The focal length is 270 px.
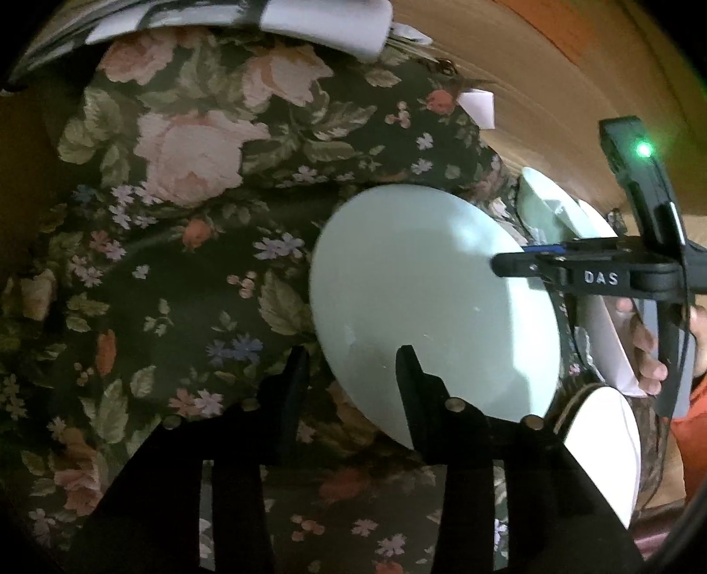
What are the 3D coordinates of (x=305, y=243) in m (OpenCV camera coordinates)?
(-0.028, -0.024, 0.156)

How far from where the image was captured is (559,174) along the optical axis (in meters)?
0.288

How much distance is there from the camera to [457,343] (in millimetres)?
152

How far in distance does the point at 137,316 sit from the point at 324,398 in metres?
0.104

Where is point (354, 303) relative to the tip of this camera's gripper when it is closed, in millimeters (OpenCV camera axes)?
(1, -25, 10)

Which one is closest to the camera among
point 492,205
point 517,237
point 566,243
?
point 566,243

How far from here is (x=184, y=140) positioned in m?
0.086

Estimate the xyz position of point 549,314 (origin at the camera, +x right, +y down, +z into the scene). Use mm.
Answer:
(153, 23, 170)

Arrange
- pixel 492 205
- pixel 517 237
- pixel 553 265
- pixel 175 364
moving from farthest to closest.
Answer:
pixel 492 205
pixel 517 237
pixel 553 265
pixel 175 364

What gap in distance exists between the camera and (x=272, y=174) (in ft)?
0.396

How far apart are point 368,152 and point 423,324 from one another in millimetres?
100

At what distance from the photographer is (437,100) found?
4.54 inches

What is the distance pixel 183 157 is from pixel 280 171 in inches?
1.91

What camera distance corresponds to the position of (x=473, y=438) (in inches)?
2.44

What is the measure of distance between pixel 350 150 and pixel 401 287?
0.083 meters

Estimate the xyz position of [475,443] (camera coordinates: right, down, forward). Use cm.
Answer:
(3.4, 4.4, 6.0)

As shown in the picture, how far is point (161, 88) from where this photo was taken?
6.4 centimetres

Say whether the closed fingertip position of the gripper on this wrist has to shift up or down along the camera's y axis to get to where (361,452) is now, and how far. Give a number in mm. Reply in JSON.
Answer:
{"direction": "down", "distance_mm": 42}

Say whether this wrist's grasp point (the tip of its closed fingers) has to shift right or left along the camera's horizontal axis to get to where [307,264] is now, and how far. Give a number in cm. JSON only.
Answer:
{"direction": "left", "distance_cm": 2.5}

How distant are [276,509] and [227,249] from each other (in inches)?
5.20

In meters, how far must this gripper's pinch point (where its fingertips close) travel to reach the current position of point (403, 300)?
0.046

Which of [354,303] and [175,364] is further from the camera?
[354,303]

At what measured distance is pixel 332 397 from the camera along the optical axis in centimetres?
11.9

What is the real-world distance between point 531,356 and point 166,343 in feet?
0.727

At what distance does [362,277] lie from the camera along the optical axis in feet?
0.495

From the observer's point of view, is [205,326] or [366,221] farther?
[366,221]

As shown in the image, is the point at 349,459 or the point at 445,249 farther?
the point at 445,249
